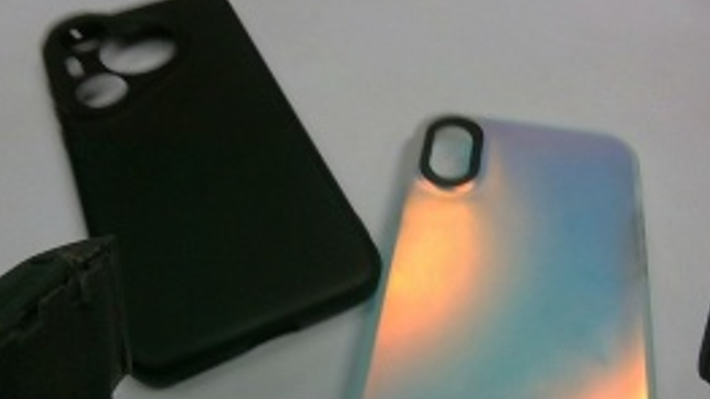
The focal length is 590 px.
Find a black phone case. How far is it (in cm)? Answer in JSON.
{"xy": [206, 181], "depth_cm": 18.7}
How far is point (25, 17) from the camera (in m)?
0.255
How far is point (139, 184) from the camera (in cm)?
18.7
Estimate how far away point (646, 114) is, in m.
0.214
